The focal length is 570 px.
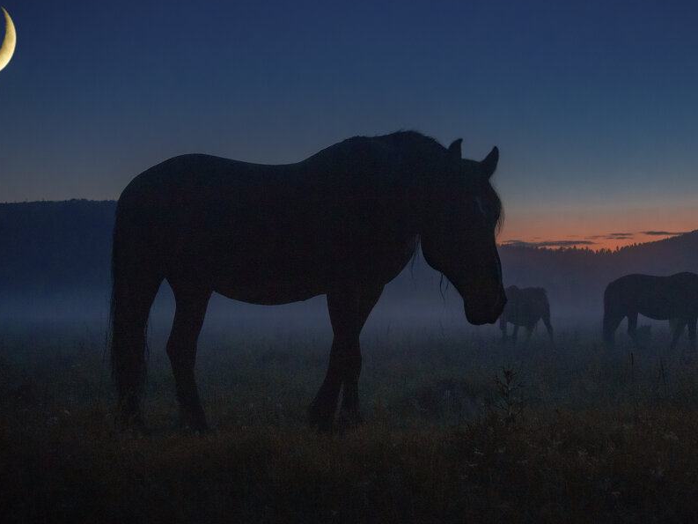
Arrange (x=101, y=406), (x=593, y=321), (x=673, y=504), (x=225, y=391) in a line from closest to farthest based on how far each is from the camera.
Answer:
1. (x=673, y=504)
2. (x=101, y=406)
3. (x=225, y=391)
4. (x=593, y=321)

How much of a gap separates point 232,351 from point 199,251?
10.6 metres

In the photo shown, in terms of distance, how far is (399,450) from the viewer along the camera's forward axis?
14.8 ft

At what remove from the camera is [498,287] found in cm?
502

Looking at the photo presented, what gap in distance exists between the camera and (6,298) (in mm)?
59130

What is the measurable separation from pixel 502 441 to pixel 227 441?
2363 mm

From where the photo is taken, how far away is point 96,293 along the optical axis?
58727mm

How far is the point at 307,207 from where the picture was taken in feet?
18.6

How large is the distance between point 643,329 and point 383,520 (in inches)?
785

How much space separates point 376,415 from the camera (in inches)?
253

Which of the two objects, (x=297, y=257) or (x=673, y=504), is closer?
(x=673, y=504)

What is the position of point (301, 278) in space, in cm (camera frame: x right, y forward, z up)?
(-47, 575, -17)

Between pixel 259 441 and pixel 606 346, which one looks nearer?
pixel 259 441

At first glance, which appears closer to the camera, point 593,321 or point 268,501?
point 268,501

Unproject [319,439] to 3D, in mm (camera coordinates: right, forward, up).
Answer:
(-260, 5070, -1579)

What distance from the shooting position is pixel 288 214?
5729mm

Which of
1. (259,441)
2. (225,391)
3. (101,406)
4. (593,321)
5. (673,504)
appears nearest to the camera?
(673,504)

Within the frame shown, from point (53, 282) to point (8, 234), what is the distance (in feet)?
33.0

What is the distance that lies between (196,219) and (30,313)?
177 ft

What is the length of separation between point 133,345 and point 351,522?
3.81 metres

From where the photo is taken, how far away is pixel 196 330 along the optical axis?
6239 millimetres

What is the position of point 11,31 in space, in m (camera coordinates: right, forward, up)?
(-8.33, 14.93, 5.73)

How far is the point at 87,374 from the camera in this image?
35.8ft
